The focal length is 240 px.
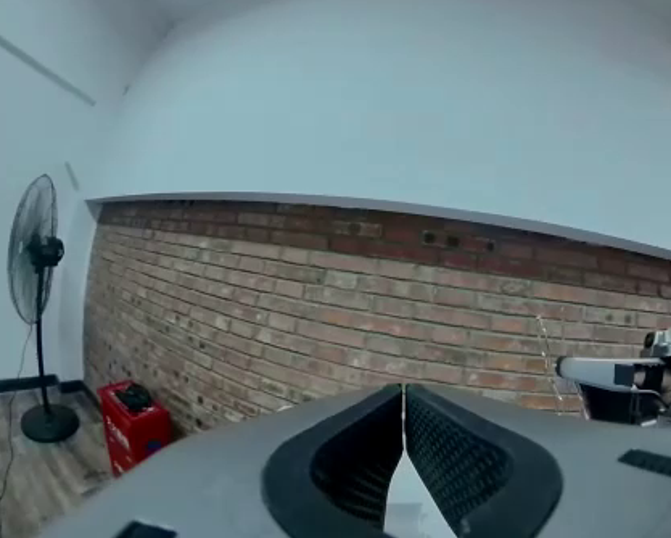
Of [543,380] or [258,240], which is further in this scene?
[258,240]

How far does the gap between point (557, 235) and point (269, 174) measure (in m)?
0.956

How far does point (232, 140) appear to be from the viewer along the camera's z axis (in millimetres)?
873

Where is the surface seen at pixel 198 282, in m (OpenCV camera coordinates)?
(-0.580, 0.057, 1.010)

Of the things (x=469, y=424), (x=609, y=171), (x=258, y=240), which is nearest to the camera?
(x=469, y=424)

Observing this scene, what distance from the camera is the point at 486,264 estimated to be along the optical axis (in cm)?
63.5

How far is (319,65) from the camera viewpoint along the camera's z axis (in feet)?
2.605

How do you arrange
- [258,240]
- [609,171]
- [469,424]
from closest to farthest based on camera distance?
[469,424] → [609,171] → [258,240]

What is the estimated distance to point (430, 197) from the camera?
58.5 centimetres

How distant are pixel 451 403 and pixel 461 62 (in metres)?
0.983

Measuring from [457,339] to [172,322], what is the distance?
116.6cm

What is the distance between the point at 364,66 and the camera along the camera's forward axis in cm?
72.1

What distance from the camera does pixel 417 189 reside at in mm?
600

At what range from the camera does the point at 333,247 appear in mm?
815

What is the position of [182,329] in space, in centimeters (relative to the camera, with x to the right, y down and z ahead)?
(-67.4, 25.7, 101.3)

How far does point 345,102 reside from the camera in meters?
0.722

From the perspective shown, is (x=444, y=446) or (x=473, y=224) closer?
(x=444, y=446)

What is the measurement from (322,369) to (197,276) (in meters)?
0.666

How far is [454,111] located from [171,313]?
135.9 cm

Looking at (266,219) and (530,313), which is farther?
(266,219)

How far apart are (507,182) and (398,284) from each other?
43.3 centimetres

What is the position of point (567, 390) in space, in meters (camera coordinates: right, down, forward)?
(0.687, 0.392, 0.485)

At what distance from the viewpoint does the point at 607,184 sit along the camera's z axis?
396 millimetres
